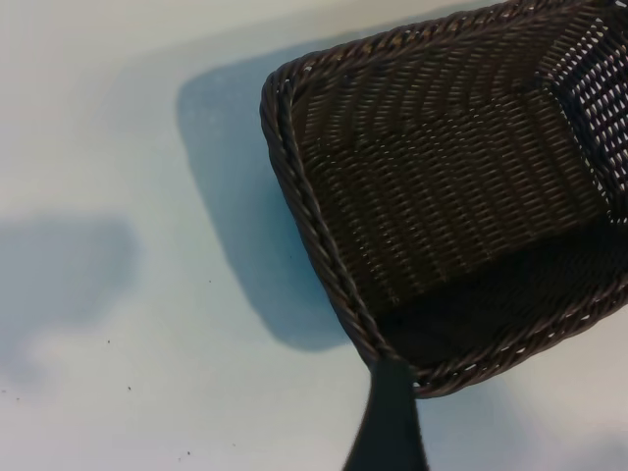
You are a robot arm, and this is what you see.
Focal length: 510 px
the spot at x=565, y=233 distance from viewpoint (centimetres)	40
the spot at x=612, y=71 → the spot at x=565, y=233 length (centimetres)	13
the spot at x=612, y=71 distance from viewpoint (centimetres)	39
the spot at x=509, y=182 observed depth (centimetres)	41
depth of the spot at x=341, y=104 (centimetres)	34
